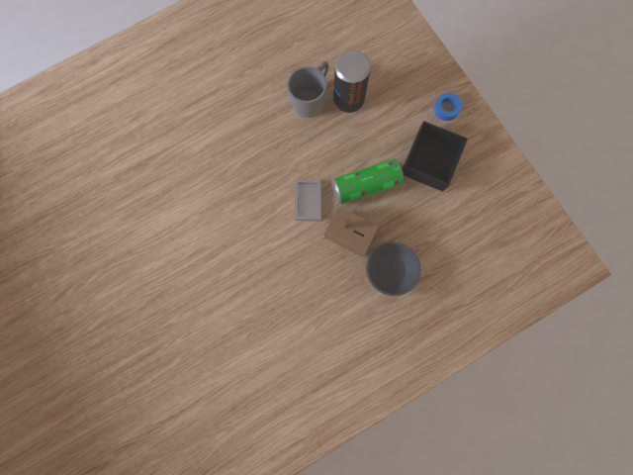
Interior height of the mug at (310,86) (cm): 7.2 cm
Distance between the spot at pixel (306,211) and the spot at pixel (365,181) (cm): 13.1 cm
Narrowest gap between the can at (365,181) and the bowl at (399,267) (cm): 10.0 cm
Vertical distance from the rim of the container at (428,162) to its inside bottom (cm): 4.0 cm
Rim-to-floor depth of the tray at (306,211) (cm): 0.8 cm
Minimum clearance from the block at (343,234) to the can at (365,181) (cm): 1.5 cm
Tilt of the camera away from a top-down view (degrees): 11°
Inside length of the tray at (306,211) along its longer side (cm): 6.9 cm
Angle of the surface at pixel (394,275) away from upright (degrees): 90°
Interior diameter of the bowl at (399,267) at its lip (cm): 9.4 cm
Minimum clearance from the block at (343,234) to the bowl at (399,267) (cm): 0.8 cm
